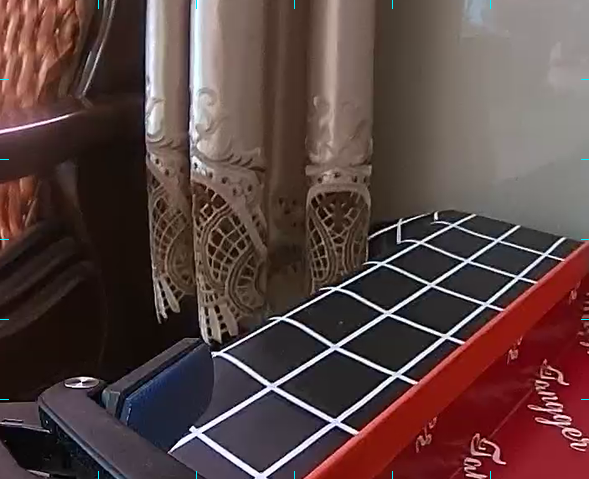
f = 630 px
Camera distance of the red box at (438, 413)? Roughly 20.9 centimeters.
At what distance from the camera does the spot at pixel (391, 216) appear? Roughly 62.4 centimeters.
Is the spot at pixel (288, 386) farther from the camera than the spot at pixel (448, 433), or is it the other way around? The spot at pixel (288, 386).
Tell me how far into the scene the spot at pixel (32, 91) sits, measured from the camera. Roughly 65.9 centimeters.
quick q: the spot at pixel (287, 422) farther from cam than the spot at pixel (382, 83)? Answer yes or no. No.
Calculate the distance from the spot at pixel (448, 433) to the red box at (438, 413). Roughly 1.6 centimeters.
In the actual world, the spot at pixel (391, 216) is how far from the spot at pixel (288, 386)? Roughly 35.7 centimeters.
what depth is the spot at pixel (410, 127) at Roughly 58.3 centimeters.
